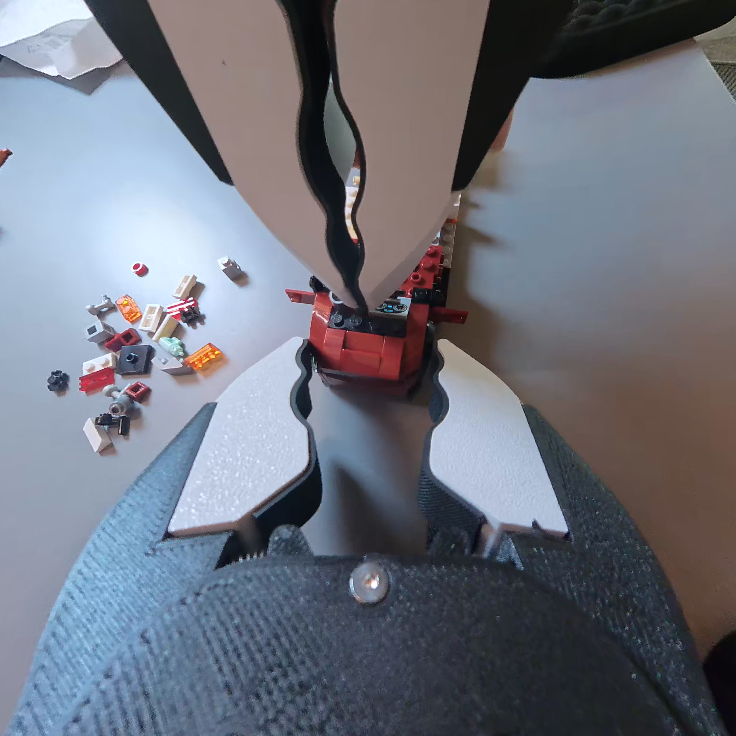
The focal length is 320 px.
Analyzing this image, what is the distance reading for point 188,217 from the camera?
0.211m

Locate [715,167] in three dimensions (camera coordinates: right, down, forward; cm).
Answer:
(20.2, -11.7, 18.2)

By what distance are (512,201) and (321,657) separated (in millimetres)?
222

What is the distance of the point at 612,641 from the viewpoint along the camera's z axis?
1.84 inches

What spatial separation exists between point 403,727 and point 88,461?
19.2cm

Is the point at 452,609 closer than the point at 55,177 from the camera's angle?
Yes

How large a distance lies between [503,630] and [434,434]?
0.042 meters

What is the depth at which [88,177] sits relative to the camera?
23.3 cm

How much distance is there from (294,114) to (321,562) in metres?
0.089

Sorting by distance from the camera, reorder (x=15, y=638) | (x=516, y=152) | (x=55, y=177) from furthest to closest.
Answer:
(x=55, y=177) → (x=516, y=152) → (x=15, y=638)

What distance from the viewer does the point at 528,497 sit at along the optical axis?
67 millimetres

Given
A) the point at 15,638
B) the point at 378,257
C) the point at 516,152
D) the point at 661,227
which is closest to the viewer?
the point at 378,257

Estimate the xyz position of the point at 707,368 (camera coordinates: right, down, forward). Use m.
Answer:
(0.159, 0.000, 0.148)

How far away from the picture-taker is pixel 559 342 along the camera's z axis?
0.159 m

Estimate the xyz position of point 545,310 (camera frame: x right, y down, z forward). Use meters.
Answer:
(0.093, -0.031, 0.165)

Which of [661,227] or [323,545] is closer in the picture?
[323,545]

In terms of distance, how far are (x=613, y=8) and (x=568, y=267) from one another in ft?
0.624

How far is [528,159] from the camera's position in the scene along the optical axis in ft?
0.651

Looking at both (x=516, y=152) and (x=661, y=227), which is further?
(x=516, y=152)

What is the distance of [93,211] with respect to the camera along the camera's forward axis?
8.70 inches

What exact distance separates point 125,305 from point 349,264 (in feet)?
0.529

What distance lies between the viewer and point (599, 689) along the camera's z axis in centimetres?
4.0

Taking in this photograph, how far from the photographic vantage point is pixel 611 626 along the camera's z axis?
4.9 cm
